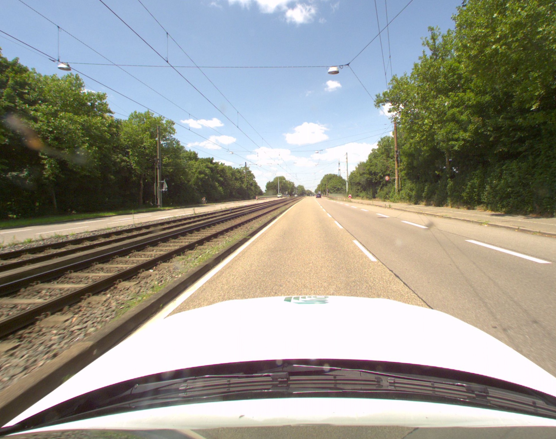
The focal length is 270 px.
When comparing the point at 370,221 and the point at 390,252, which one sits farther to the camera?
the point at 370,221

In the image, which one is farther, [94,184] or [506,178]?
[94,184]

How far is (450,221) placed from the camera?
13.8 metres

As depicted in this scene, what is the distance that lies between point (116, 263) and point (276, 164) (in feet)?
105

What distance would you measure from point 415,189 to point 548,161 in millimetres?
17607

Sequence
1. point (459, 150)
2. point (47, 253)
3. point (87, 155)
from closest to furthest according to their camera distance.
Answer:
point (47, 253) < point (459, 150) < point (87, 155)

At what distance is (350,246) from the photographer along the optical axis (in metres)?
7.82

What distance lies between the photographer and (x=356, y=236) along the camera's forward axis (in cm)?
947

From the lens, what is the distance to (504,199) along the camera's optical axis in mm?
15702

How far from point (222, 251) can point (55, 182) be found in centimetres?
3368

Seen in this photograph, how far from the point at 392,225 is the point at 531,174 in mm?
8851

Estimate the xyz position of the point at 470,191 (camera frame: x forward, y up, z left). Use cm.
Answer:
(1880, 201, -1420)

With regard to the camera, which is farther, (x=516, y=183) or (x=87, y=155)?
(x=87, y=155)

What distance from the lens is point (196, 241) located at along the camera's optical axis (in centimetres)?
978

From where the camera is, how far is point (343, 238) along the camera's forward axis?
29.9ft

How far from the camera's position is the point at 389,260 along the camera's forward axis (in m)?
6.03

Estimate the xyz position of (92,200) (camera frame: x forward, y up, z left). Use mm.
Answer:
(35991, 2449, 22552)

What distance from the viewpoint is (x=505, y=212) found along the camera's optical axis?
1546 centimetres

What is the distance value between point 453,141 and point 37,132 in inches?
1553

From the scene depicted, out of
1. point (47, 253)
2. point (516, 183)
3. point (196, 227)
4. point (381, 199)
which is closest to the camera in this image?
point (47, 253)

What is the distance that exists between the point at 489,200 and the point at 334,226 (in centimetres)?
1253

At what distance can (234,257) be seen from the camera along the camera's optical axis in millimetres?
6788

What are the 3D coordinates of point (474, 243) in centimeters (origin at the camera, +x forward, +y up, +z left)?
(772, -72, -585)
